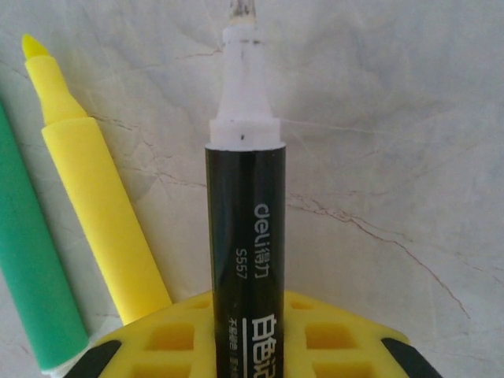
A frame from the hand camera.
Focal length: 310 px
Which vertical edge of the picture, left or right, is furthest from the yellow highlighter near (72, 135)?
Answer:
right
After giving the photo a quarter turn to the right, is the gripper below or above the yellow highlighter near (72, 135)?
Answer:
below
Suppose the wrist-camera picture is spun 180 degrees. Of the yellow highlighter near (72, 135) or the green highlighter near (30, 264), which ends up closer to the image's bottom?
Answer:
the yellow highlighter
